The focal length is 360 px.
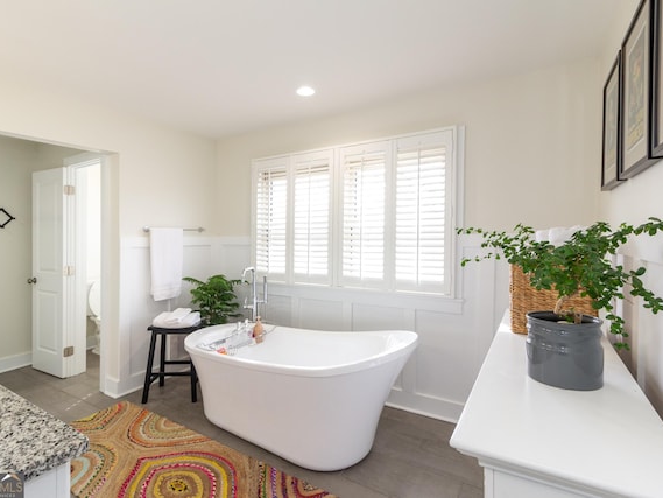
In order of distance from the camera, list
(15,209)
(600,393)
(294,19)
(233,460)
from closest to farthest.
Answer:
1. (600,393)
2. (294,19)
3. (233,460)
4. (15,209)

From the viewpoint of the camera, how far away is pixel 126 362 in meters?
3.14

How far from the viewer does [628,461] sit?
0.69 m

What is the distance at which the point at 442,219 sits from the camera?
2.64 metres

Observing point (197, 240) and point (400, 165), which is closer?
point (400, 165)

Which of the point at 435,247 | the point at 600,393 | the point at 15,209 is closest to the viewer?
the point at 600,393

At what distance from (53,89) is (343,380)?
113 inches

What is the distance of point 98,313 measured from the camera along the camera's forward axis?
399 centimetres

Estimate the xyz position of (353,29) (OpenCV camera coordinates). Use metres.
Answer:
(0.11, -1.14, 1.87)

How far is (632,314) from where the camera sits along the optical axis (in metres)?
1.32

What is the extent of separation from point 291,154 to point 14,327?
11.2ft

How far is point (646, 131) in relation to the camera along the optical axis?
3.64ft

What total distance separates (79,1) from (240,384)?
2.17m

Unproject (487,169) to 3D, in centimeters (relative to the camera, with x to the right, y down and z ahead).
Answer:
(108, -55, 252)

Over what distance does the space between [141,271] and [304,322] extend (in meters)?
1.56

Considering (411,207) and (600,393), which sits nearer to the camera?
(600,393)

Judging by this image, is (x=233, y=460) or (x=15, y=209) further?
(x=15, y=209)

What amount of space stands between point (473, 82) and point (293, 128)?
159 cm

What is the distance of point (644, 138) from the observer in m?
1.13

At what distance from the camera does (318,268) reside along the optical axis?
10.6 feet

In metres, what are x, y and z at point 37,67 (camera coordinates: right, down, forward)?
(-1.86, -1.15, 2.23)

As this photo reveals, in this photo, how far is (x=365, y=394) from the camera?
206cm

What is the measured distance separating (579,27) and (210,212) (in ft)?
11.0
